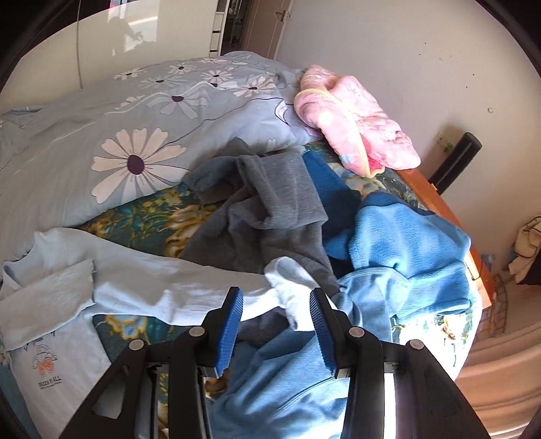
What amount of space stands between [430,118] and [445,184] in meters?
0.525

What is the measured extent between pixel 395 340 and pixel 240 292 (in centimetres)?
29.1

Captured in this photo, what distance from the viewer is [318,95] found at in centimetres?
35.3

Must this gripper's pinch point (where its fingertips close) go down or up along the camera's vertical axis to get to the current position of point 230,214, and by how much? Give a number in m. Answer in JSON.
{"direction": "up", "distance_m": 0.064}

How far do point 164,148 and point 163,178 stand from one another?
65 millimetres

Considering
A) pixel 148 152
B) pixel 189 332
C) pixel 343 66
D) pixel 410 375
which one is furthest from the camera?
pixel 343 66

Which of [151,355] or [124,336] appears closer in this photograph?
[151,355]

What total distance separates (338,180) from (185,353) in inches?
13.01

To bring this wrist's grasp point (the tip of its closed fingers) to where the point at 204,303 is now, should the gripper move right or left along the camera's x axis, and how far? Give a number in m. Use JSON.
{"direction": "left", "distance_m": 0.067}

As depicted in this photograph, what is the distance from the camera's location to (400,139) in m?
0.471

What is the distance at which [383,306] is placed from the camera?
0.238m

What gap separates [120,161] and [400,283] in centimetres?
49.1

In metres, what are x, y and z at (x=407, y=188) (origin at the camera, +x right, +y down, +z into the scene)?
(0.361, -0.134, 0.469)

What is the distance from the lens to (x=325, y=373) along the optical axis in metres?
0.148

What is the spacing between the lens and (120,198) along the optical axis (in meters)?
0.267

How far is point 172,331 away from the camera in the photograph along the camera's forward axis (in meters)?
0.222

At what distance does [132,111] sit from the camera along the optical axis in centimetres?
34.7

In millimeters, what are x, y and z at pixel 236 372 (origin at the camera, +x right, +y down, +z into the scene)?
(-42, 149, 195)

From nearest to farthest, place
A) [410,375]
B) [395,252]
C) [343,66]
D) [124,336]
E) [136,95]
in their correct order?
[410,375], [124,336], [395,252], [136,95], [343,66]

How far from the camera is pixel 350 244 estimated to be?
0.265 m

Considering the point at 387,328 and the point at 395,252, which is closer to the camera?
the point at 387,328

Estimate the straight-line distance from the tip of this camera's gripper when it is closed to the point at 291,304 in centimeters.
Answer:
2.2

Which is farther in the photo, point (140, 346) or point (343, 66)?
point (343, 66)

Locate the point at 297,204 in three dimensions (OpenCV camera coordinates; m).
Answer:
(0.027, -0.039, 0.238)

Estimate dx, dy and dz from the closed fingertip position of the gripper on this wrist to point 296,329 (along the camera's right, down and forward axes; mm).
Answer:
(16, 31, 15)

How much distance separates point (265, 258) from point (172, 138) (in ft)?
0.952

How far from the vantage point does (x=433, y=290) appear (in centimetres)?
26.0
